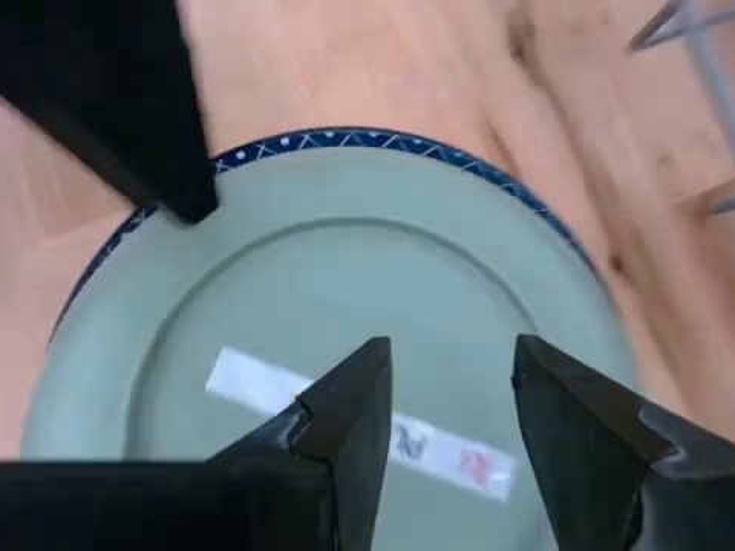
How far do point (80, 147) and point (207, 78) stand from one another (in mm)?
124

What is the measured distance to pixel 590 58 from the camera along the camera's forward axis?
21.6 centimetres

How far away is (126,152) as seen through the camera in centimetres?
10.2

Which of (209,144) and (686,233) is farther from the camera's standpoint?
(686,233)

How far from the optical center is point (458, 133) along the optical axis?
8.32 inches

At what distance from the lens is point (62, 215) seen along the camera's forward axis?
206mm

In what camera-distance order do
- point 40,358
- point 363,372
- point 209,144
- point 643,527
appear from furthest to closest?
point 40,358
point 209,144
point 363,372
point 643,527

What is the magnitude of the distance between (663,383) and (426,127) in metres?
0.153

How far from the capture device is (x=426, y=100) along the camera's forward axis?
21.3 cm

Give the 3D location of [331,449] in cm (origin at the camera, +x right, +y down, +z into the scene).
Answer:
(-0.4, 2.1, 6.0)

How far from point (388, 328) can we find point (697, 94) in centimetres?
19.3

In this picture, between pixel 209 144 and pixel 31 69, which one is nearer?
pixel 31 69

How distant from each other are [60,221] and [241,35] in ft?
0.342

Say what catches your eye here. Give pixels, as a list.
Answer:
- pale green plate (336, 276)

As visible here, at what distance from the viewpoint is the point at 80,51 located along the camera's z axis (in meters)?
0.091

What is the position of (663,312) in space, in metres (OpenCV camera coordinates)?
(0.132, 0.017, 0.207)

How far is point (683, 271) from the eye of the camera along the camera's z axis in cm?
20.9

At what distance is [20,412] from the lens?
200mm
